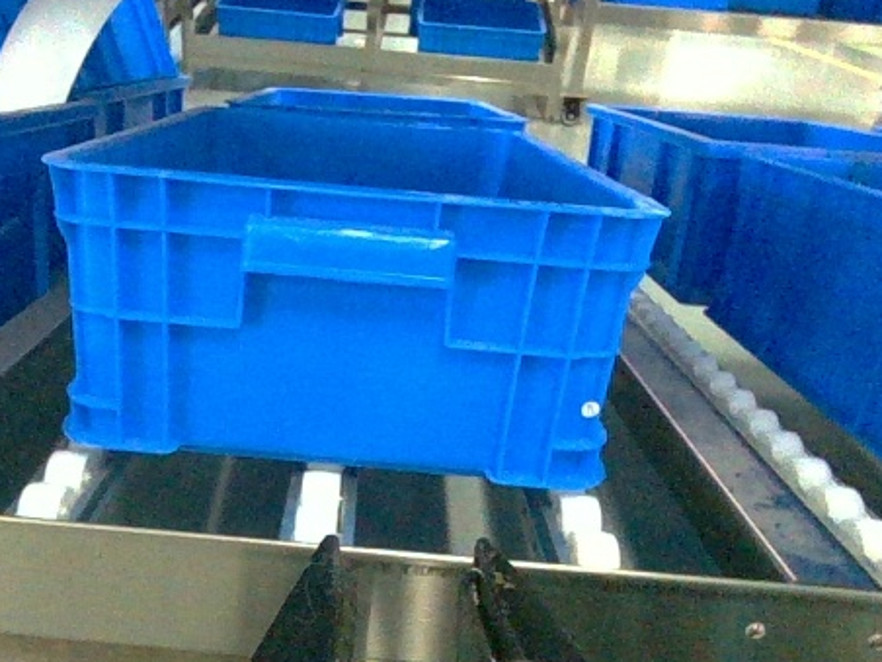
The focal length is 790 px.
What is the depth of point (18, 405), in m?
0.483
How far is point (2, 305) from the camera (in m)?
0.569
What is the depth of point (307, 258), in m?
0.367
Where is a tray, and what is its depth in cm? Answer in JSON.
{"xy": [342, 362], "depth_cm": 41.1}
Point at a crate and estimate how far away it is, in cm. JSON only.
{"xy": [346, 307], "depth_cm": 39.8}
